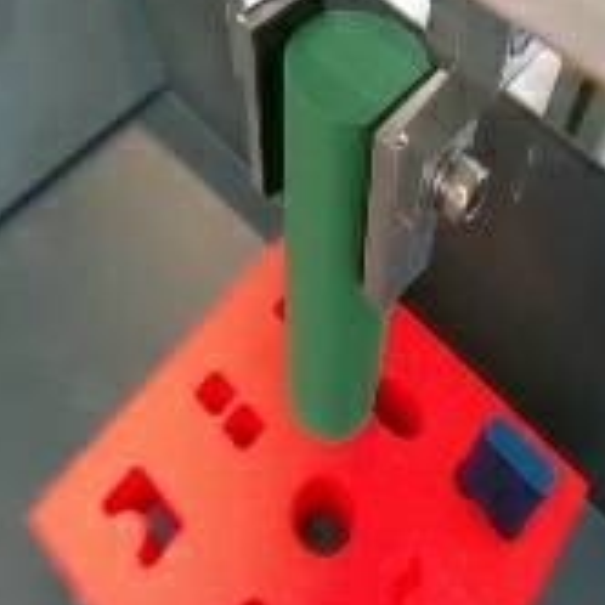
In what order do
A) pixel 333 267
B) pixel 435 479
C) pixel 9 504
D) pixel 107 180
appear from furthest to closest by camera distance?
pixel 107 180, pixel 9 504, pixel 435 479, pixel 333 267

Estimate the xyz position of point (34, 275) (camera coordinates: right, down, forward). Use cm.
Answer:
(-20.9, -1.6, 44.4)

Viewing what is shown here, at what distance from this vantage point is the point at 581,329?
344mm

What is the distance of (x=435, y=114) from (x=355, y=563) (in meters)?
0.239

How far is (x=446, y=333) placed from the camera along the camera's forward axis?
42.2cm

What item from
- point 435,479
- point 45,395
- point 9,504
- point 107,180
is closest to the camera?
point 435,479

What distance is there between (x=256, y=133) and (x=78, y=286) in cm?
33.4

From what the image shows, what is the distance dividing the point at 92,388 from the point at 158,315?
62 millimetres

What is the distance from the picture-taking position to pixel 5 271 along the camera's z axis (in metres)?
0.445

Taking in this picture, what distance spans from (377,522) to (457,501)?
48 millimetres

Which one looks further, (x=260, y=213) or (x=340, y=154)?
(x=260, y=213)

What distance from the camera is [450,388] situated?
35.6cm

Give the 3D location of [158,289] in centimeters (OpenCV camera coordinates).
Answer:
(-11.1, -0.7, 44.2)

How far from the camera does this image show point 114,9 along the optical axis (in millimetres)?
512

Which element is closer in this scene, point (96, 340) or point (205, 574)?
point (205, 574)

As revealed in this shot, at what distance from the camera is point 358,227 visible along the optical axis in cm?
13.7

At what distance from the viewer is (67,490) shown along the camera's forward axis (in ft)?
1.058

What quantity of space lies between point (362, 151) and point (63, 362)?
13.75 inches

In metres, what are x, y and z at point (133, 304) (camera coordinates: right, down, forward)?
(-0.129, 0.001, 0.436)

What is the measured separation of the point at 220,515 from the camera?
319 mm

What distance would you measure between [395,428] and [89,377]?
0.219 m

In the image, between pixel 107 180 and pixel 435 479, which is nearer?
pixel 435 479

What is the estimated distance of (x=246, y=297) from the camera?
38.1 centimetres
